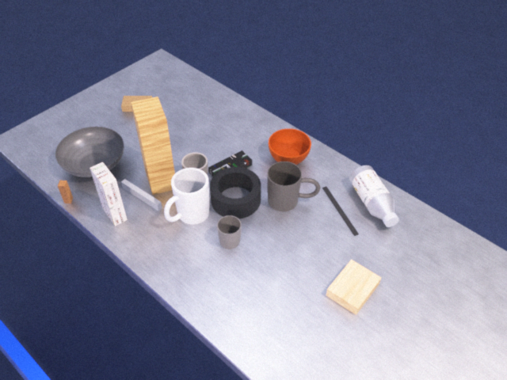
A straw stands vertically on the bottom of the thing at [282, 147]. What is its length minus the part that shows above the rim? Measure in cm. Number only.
4.6
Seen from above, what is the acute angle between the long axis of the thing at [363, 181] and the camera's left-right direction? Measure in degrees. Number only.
71
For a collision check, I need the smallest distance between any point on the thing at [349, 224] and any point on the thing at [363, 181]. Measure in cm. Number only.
4.5
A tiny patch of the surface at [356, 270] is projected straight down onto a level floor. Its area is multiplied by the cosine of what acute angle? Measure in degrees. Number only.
0
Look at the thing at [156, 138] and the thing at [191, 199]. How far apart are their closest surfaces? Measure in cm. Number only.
4.2
